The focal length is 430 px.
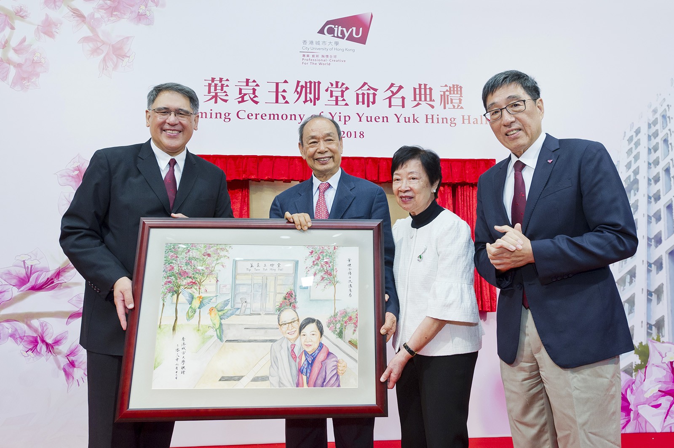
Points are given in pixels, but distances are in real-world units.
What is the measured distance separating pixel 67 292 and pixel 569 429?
10.2ft

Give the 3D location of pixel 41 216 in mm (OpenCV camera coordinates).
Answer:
(-2081, -50, 3014)

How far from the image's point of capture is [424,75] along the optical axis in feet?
10.7

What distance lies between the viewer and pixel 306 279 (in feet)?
4.91

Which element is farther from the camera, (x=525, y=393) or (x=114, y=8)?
(x=114, y=8)

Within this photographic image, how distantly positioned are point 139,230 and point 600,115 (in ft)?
11.2

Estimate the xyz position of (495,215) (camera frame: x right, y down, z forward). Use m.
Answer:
(0.63, -0.03, 1.71)

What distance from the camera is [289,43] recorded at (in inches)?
126

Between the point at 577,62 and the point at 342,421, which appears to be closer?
the point at 342,421

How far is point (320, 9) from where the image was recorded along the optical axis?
325 centimetres

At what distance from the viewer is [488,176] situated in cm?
184

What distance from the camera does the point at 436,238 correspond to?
66.7 inches

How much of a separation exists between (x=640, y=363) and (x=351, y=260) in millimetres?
2873

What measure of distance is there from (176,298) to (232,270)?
208 mm

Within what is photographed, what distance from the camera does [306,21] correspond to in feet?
10.6

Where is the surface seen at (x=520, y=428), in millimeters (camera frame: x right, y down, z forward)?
(714, 795, 1667)

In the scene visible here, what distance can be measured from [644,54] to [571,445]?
327 centimetres

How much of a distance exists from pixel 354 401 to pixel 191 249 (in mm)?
756

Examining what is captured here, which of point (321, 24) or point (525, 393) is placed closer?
point (525, 393)

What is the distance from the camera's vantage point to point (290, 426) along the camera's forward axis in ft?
5.80

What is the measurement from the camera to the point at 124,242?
1.59 metres
